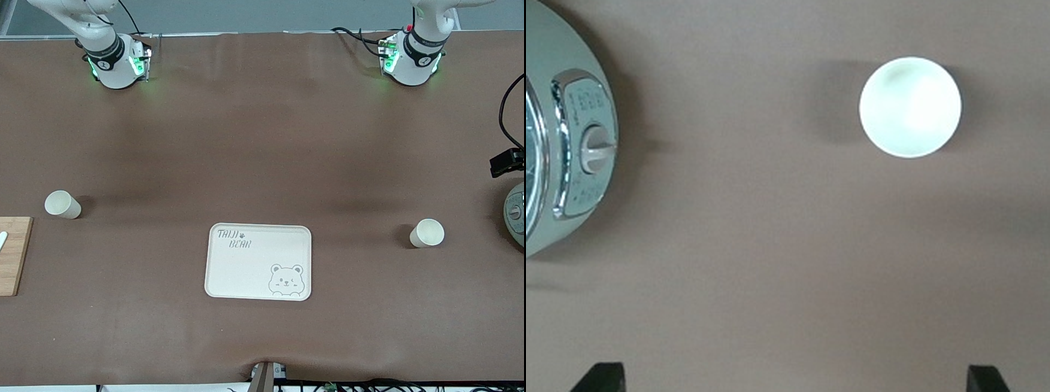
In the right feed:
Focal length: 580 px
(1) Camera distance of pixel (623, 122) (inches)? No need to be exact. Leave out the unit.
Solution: 22
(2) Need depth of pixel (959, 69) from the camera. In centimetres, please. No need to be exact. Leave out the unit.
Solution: 50
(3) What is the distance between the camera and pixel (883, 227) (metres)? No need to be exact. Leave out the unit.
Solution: 0.55
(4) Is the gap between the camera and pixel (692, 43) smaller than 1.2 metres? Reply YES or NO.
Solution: YES
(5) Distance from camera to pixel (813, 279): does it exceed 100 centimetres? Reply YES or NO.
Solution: NO
